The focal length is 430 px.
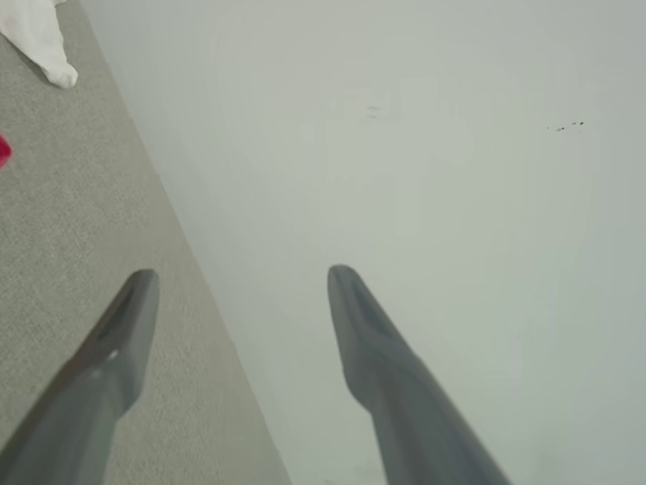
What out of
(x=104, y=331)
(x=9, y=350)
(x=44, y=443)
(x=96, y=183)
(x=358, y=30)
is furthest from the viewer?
(x=358, y=30)

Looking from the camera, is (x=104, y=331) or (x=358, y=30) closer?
(x=104, y=331)

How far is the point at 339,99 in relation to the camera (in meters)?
0.59

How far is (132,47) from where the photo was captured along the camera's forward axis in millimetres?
534

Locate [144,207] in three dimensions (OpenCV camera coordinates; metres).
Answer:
(-0.152, -0.030, 0.344)

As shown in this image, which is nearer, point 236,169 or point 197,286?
point 197,286

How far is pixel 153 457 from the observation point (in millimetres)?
254

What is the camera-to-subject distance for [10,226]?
0.19 meters

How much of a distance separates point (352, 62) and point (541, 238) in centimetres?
39.8

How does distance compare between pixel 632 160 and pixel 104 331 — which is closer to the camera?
pixel 104 331

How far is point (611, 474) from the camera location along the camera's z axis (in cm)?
94.9

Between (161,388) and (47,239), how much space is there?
0.14 meters

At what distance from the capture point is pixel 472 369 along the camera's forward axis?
80.4cm

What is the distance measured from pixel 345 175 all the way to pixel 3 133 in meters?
0.48

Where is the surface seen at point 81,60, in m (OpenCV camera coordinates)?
(-0.189, -0.144, 0.309)

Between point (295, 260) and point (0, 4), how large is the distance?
515 millimetres

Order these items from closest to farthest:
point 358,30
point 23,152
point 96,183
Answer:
point 23,152
point 96,183
point 358,30

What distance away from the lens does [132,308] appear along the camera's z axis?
0.08 metres

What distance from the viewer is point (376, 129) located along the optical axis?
609mm

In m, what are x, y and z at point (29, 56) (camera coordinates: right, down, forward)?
(-0.178, -0.114, 0.233)

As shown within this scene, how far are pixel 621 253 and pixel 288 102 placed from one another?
0.57 meters

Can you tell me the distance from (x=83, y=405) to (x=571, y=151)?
0.72 meters

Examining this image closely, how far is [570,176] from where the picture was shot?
0.66 m
